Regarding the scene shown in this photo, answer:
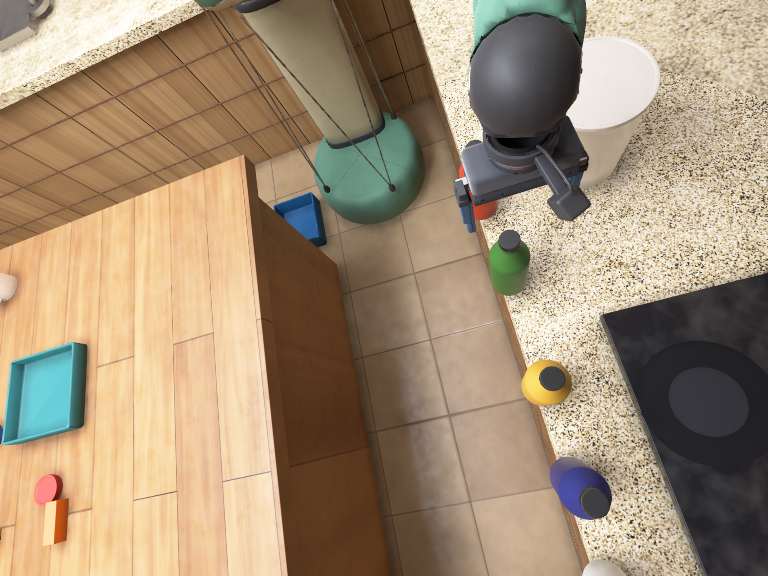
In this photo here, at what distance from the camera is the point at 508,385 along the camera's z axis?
1643 mm

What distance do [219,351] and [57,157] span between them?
1694mm

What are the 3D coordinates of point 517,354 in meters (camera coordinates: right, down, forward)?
(0.489, 0.243, 1.500)

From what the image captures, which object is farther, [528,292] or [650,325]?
[528,292]

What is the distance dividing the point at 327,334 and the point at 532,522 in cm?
102.5

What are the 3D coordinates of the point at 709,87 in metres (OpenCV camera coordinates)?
(0.670, -0.413, 0.844)

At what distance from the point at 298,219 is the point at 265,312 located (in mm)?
1133

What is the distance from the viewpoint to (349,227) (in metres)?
2.053

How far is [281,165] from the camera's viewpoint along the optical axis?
7.504ft

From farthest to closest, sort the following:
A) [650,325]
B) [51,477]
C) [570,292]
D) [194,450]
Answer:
[51,477] > [194,450] > [570,292] > [650,325]

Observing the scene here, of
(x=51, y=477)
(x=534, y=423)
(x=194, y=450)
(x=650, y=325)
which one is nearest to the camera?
(x=650, y=325)

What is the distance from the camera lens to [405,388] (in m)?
1.754

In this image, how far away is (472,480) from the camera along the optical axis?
5.198 ft

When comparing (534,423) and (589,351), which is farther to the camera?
(534,423)

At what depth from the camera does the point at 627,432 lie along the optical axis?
0.718 m

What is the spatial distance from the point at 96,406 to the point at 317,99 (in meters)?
1.302

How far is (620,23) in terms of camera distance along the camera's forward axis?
3.086ft

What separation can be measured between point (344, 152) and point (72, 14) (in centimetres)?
117.1

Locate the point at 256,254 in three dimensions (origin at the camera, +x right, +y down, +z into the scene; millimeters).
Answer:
(-356, -94, 1144)

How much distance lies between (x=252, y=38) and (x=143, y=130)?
73.9 cm

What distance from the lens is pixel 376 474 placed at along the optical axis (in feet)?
5.541

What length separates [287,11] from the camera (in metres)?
1.281

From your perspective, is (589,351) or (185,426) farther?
(185,426)
